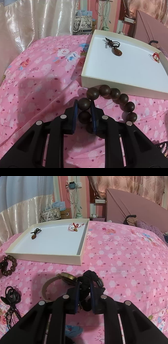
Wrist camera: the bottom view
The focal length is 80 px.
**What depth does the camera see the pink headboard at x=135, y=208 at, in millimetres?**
820 mm.

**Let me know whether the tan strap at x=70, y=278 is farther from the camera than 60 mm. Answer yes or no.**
Yes.

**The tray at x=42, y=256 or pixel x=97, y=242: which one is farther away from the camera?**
Pixel x=97, y=242.

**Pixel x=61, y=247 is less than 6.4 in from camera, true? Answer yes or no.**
No.

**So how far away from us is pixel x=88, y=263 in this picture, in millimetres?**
200 mm.

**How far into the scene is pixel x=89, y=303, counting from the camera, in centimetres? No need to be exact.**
11 cm.

